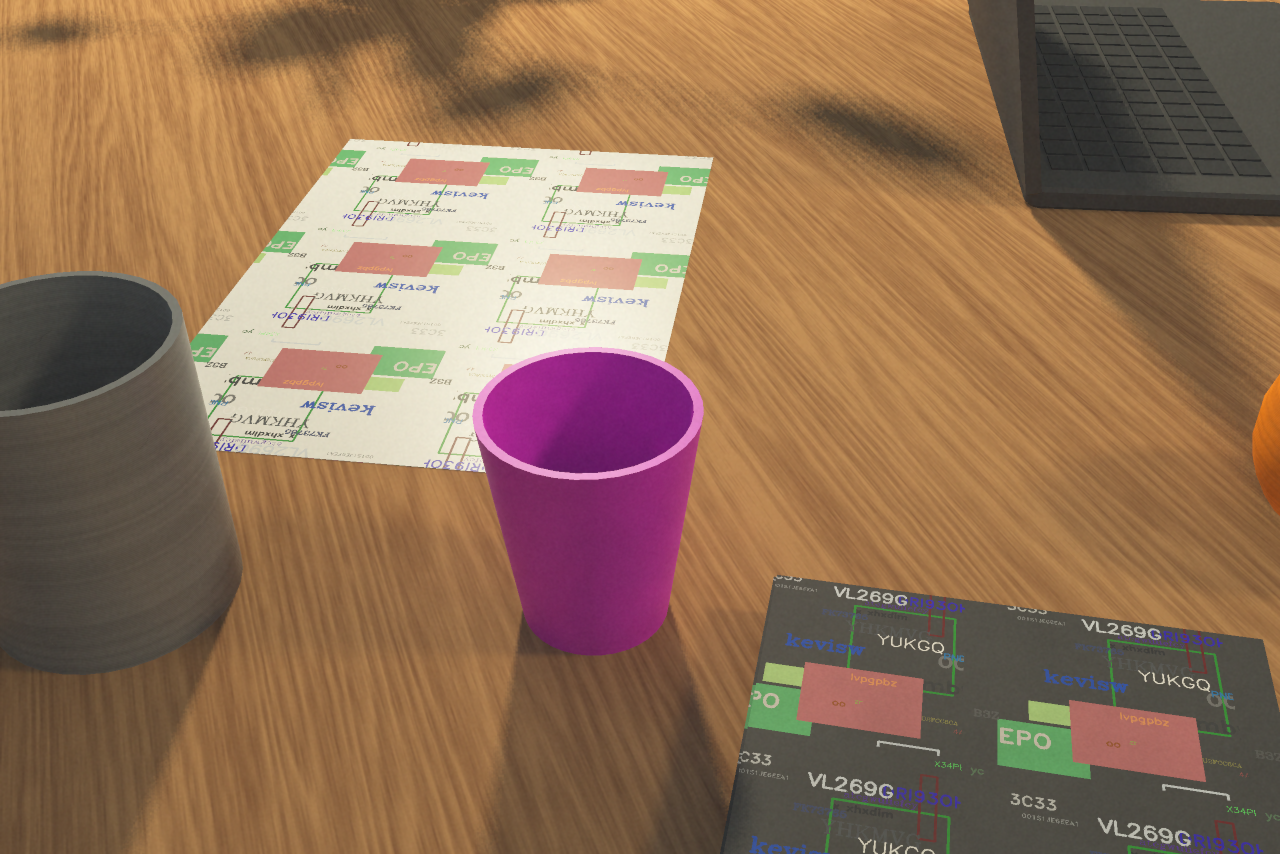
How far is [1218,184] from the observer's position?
2.242 feet

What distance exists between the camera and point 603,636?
0.43 metres

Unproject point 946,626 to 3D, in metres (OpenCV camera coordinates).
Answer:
(0.096, 0.062, 0.418)

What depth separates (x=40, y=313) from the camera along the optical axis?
1.441ft

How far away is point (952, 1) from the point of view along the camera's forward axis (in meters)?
0.96

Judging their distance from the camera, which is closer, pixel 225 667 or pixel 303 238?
pixel 225 667

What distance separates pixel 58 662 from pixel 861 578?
266 millimetres

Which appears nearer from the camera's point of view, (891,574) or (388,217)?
(891,574)

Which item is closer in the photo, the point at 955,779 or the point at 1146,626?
the point at 955,779

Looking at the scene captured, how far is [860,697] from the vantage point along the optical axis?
1.294ft

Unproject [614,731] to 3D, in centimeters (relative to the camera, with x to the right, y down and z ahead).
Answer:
(-0.8, 9.3, 40.7)

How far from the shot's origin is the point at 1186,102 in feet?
2.52

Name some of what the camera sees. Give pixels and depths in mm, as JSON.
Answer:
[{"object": "laptop", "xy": [1138, 102], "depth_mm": 771}]

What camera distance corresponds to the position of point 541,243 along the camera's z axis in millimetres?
664

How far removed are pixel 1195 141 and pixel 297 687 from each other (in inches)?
22.09

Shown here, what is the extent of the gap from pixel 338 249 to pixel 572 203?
0.12 m

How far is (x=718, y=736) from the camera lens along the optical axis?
40.5 centimetres

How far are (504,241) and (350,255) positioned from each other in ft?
0.25
